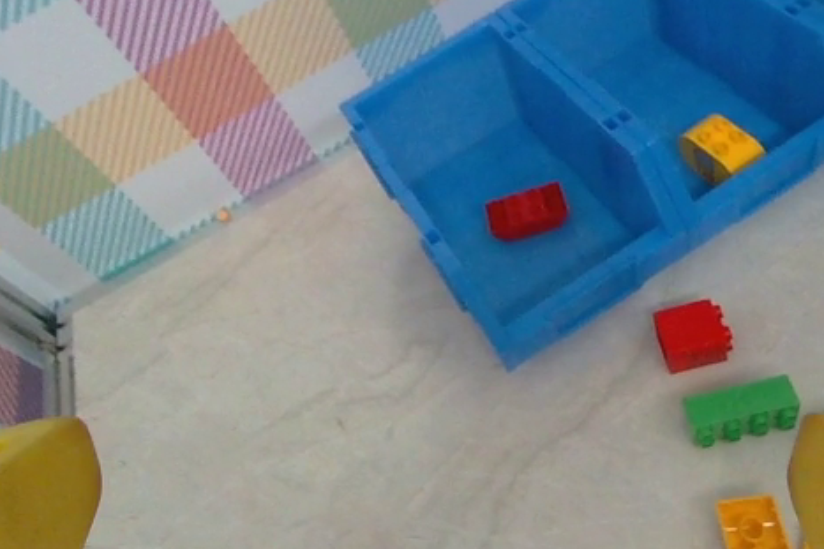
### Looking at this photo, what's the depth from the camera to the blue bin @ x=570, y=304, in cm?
46.5 centimetres.

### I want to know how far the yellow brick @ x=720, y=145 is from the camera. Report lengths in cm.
51.1 centimetres.

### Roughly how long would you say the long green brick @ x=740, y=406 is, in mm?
65 millimetres.

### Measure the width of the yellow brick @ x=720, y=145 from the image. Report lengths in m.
0.050 metres.

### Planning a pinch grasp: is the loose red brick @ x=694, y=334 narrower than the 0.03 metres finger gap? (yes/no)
No.

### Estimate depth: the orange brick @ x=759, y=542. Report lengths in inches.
14.7 inches.

